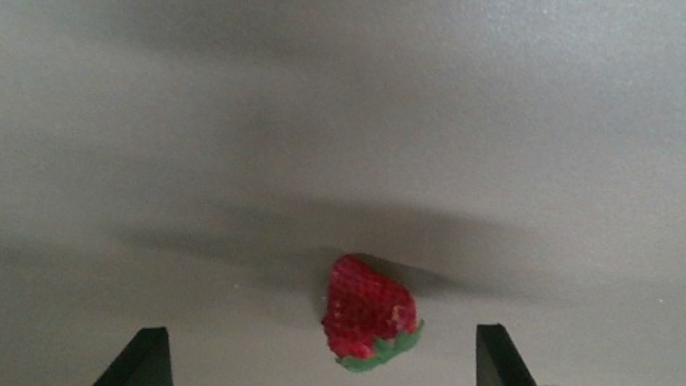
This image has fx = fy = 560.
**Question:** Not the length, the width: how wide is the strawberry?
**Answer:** The strawberry: about 2.9 centimetres.

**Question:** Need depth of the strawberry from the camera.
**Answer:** I'd say 17.8 centimetres.

